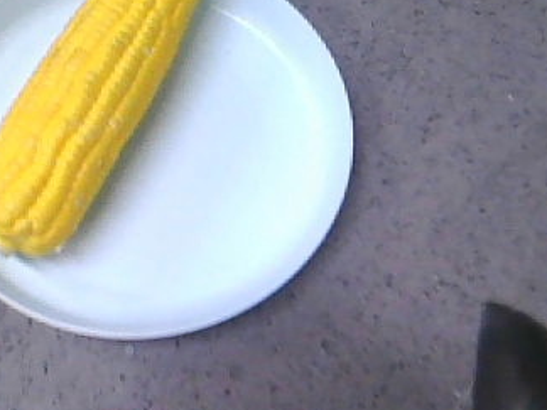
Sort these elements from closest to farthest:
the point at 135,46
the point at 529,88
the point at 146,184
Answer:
1. the point at 135,46
2. the point at 146,184
3. the point at 529,88

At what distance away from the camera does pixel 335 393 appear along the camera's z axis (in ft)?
1.137

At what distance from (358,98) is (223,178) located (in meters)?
0.077

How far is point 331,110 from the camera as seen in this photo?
373 mm

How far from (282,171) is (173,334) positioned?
0.295 ft

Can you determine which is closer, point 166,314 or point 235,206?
point 166,314

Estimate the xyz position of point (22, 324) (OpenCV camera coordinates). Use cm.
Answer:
(-10.4, 5.0, 34.2)

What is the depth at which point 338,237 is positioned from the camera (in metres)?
0.369

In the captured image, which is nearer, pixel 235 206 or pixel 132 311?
pixel 132 311

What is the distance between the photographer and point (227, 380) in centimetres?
34.3

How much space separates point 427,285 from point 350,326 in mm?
39

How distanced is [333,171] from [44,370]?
0.146m

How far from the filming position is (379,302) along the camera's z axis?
0.361 meters

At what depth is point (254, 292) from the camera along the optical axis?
1.109 feet

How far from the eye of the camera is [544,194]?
387mm

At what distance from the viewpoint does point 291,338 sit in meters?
0.352

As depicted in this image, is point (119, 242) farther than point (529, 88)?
No

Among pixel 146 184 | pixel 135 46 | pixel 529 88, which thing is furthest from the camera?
pixel 529 88

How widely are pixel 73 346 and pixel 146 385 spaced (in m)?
0.034

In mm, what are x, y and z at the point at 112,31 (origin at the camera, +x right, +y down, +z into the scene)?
(-66, -71, 334)

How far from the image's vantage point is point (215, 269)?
0.351 metres

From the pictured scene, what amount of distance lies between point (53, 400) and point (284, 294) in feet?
0.343

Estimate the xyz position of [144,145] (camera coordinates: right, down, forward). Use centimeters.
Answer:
(-5.8, -2.7, 37.0)
